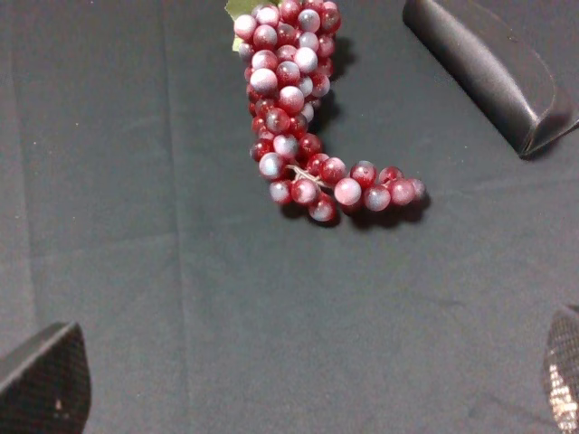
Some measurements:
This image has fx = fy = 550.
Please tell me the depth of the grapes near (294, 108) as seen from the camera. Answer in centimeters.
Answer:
39.1 cm
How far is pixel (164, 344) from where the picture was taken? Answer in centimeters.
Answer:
34.8 cm
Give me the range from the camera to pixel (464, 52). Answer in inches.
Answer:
17.2 in
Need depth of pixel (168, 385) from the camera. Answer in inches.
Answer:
13.2 in
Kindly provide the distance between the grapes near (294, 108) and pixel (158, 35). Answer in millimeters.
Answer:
178 mm
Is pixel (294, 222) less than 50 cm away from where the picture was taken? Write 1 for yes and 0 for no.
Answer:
1
